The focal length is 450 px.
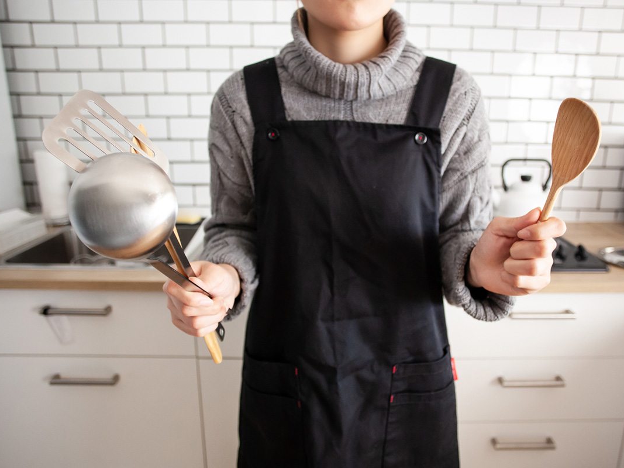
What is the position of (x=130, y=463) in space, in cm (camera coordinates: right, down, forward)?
(-51, 64, 127)

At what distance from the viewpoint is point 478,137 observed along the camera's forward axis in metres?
0.77

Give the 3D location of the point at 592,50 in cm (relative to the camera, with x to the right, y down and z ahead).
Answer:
(94, -62, 148)

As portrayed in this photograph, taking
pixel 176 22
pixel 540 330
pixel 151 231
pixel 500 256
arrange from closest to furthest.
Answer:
pixel 151 231
pixel 500 256
pixel 540 330
pixel 176 22

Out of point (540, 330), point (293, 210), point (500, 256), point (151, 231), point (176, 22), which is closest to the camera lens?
point (151, 231)

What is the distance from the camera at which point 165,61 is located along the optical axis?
1.52 metres

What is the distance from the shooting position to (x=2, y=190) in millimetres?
1545

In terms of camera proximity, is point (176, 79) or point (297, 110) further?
point (176, 79)

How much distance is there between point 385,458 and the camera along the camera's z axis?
84 cm

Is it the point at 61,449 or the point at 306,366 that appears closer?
the point at 306,366

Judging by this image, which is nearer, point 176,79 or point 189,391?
point 189,391

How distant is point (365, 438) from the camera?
820mm

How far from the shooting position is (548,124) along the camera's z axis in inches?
60.3

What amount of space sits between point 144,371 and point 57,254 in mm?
552

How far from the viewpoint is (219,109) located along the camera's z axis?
2.66ft

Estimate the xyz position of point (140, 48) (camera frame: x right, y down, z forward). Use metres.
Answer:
(-0.57, -0.61, 1.51)

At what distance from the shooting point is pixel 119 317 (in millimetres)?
1183

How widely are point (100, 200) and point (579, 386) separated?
50.3 inches

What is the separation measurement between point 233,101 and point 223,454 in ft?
3.17

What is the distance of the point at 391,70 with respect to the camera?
76 cm

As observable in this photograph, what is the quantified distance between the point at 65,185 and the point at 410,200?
130 cm

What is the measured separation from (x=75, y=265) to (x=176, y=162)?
20.7 inches

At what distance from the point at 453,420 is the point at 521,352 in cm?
44
